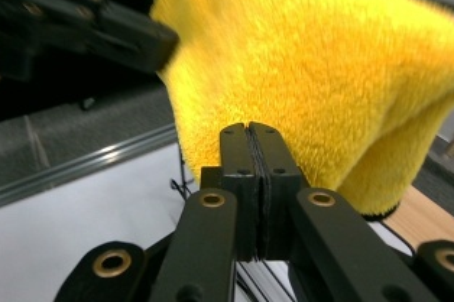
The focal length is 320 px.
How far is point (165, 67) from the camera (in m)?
0.176
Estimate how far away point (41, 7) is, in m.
0.144
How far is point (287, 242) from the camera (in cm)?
8.2
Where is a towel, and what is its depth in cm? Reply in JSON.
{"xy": [323, 55], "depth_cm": 11.1}
